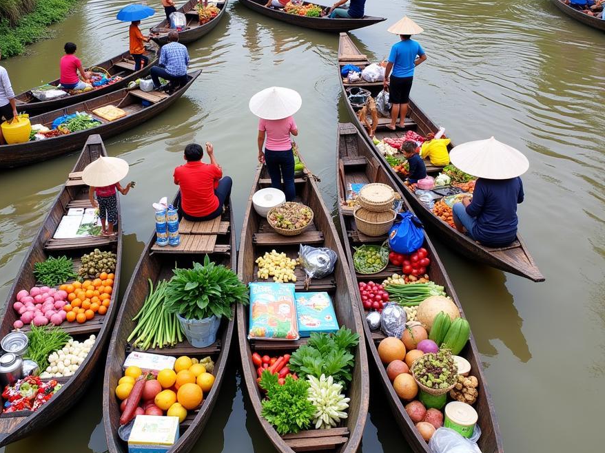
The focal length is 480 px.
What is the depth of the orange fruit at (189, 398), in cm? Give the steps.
Endpoints: (189, 382), (189, 410)
Actual size ≈ 24.3 cm
Apparent size = 410 - 382 = 28 px
Distance = focal length · actual size / apparent size = 480 · 24.3 / 28 = 416.6 cm
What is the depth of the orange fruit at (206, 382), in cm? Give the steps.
Endpoints: (205, 372), (205, 392)
Actual size ≈ 18.6 cm
Apparent size = 392 - 372 = 20 px
Distance = focal length · actual size / apparent size = 480 · 18.6 / 20 = 446.4 cm
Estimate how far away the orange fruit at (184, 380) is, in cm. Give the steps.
Endpoints: (176, 380), (196, 380)
Actual size ≈ 18.1 cm
Apparent size = 196 - 176 = 20 px
Distance = focal length · actual size / apparent size = 480 · 18.1 / 20 = 434.4 cm
